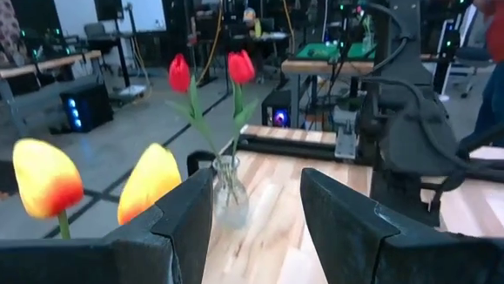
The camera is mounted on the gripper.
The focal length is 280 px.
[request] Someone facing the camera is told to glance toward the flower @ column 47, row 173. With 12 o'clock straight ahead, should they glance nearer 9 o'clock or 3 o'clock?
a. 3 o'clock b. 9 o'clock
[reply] a.
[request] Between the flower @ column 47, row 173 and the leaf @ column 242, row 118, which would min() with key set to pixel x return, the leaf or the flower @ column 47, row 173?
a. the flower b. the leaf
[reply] a.
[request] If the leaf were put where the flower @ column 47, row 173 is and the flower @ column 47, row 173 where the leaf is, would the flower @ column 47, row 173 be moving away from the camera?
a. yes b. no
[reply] a.
